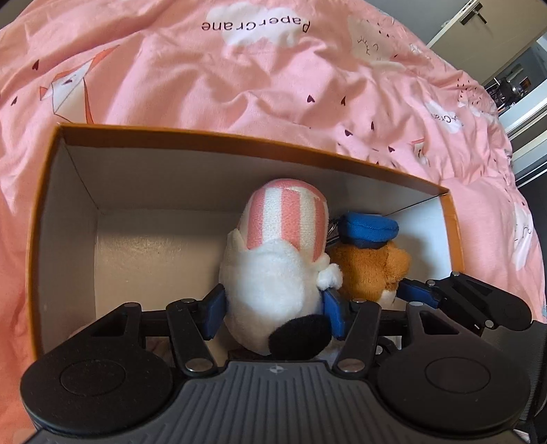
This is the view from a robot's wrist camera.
what is distance of the orange cardboard box seen at 240,140 to the camera
Tell me briefly. Answer: About 0.123 metres from the camera.
What is the distance between the dog plush seen at 369,263 and the pink-striped hat seen at 285,219, measured point to point? Tell me briefly. Answer: 0.089 metres or so.
which one is more distant the pink printed duvet seen at 275,72 or the pink-striped hat seen at 285,219
Answer in a sentence. Answer: The pink printed duvet is the farther one.
Work out how far the pink printed duvet seen at 275,72 is from the orange cardboard box seen at 240,140. Tell me briefly. Answer: Looks like 0.229 metres.
What's the camera's distance to point 353,436? Tell me briefly. Answer: 0.036 metres from the camera.
